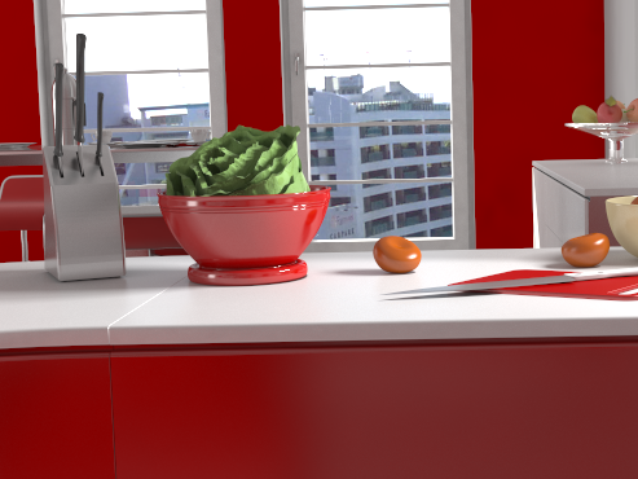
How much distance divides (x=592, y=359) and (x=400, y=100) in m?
5.05

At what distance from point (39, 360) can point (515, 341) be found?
0.50 meters

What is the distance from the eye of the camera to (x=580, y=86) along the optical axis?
232 inches

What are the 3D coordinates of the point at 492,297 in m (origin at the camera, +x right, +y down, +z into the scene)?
(0.20, 0.07, 1.31)

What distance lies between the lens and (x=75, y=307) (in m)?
1.35

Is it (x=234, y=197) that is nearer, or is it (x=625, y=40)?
(x=234, y=197)

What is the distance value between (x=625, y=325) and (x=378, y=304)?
0.92ft

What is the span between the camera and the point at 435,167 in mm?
6159

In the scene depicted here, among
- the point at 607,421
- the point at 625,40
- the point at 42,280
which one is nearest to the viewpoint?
the point at 607,421

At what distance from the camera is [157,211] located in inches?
126

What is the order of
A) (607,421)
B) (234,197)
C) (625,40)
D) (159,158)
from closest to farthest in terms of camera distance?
1. (607,421)
2. (234,197)
3. (159,158)
4. (625,40)

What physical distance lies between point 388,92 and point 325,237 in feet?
2.81

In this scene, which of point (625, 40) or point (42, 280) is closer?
point (42, 280)

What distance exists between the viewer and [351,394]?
47.2 inches

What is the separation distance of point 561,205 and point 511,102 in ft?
7.82

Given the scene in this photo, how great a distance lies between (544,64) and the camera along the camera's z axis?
5.91m

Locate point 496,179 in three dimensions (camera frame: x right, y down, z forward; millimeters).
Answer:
(937, -318, 6009)

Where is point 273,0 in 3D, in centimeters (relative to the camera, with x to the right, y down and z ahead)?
(-23, -125, 603)

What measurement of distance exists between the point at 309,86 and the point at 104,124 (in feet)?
3.75

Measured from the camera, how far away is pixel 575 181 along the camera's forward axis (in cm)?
334

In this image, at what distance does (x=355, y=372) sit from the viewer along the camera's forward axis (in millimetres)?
1196

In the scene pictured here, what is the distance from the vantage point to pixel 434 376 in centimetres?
119

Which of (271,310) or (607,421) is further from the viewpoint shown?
(271,310)
